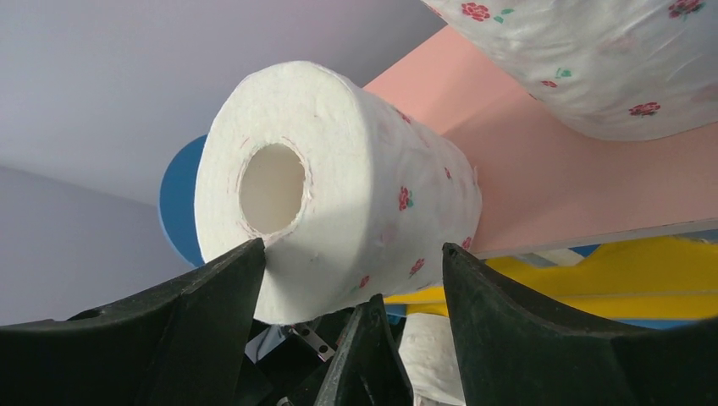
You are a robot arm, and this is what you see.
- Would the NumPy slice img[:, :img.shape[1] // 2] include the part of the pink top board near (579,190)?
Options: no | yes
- no
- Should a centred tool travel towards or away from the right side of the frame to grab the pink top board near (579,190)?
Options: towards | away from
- towards
